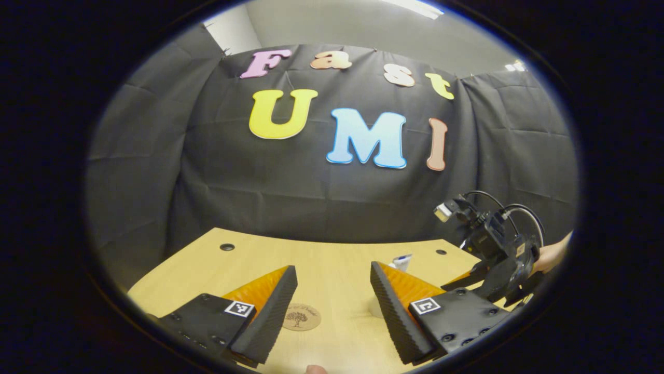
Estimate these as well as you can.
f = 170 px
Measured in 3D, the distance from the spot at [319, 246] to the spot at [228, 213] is 0.529 m.
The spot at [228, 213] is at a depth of 0.757 m.
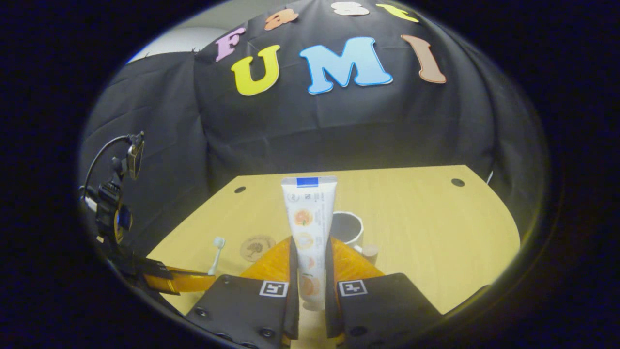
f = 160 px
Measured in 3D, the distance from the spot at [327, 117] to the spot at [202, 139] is 0.869 m.
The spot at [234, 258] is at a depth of 0.282 m.
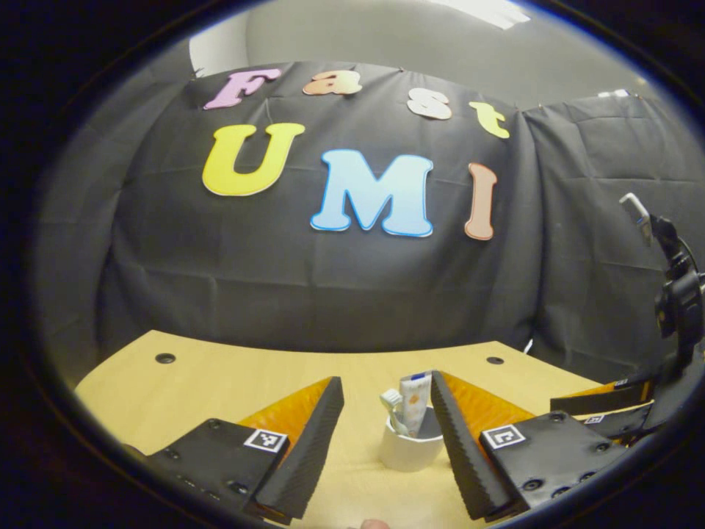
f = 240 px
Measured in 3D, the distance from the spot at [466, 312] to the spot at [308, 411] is 1.005 m.
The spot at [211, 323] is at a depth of 0.689 m.
